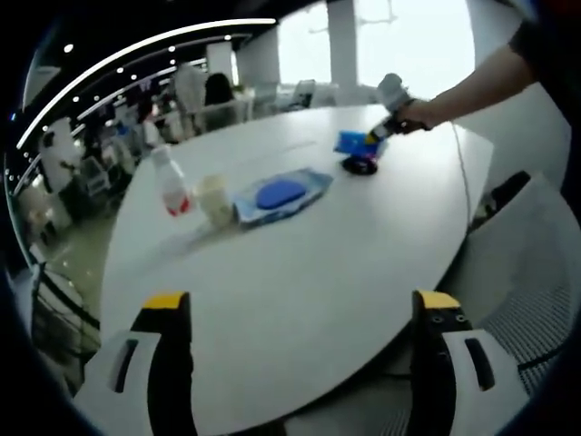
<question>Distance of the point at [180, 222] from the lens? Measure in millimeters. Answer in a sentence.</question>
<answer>Looking through the camera, the point at [180, 222] is about 357 mm away.</answer>
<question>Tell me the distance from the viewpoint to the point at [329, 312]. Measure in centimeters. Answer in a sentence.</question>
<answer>The point at [329, 312] has a depth from the camera of 21.0 cm.</answer>
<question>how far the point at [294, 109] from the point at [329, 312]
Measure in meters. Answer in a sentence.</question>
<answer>The segment joining the point at [294, 109] and the point at [329, 312] has a length of 2.753 m.</answer>
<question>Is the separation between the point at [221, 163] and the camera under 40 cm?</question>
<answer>Nope</answer>
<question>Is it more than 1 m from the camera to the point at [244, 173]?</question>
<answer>Nope</answer>
